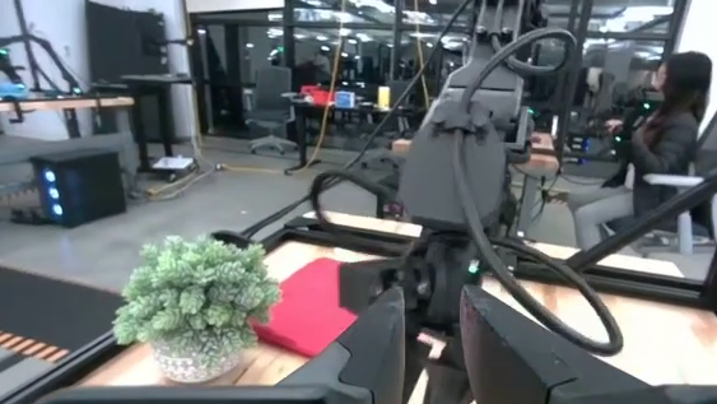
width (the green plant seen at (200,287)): 5.2 in.
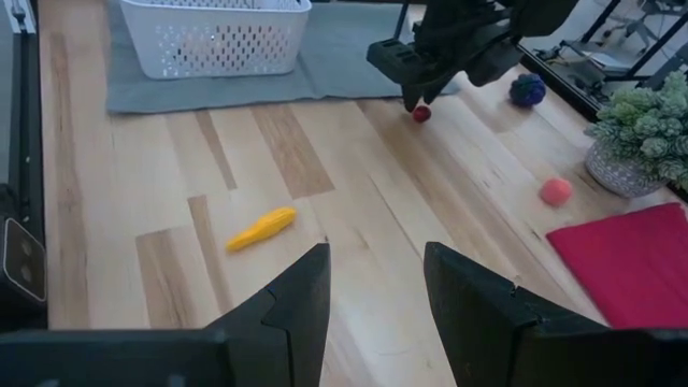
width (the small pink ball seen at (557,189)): 1.3 in.
